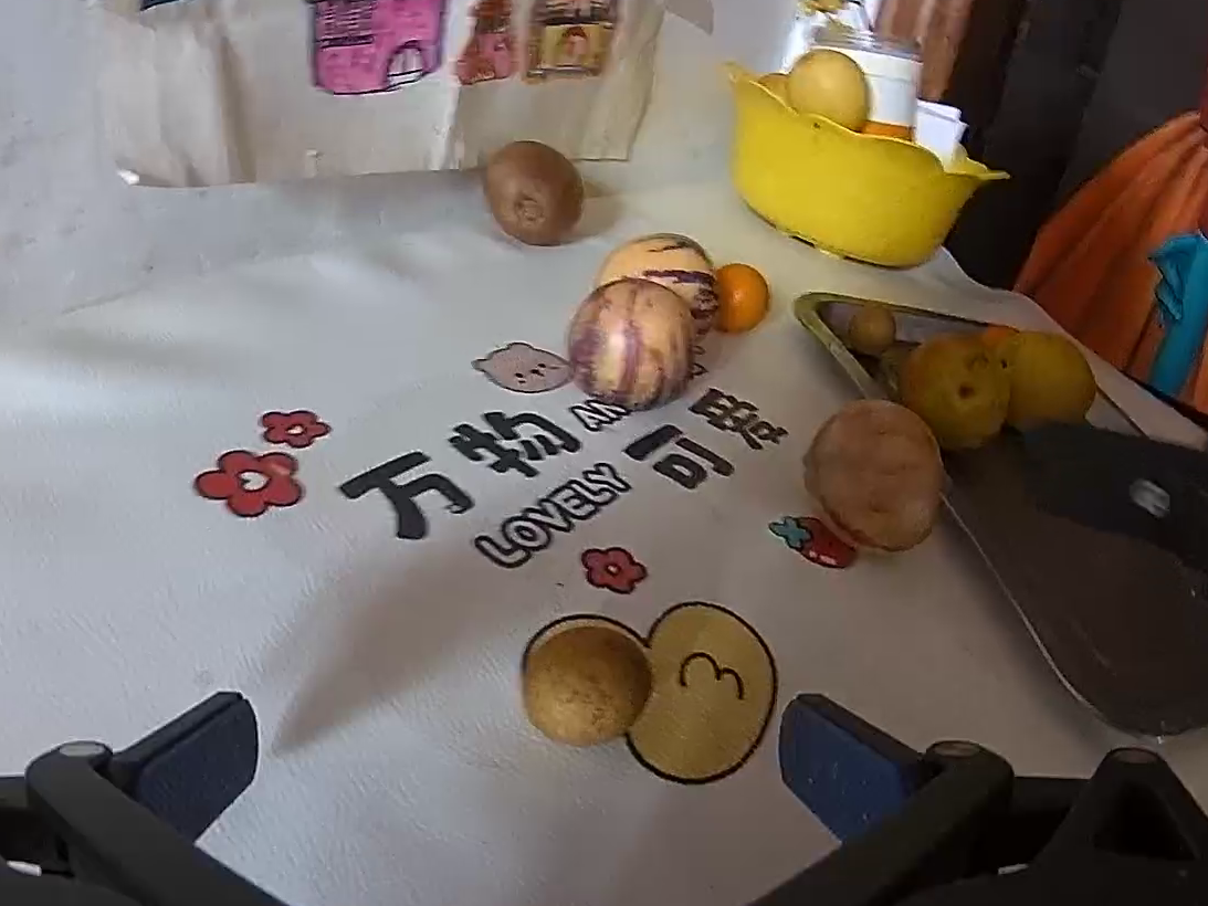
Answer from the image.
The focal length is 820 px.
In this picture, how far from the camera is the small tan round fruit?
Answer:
16.6 centimeters
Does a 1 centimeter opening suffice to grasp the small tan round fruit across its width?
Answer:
No
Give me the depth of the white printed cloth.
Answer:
19.0 centimeters
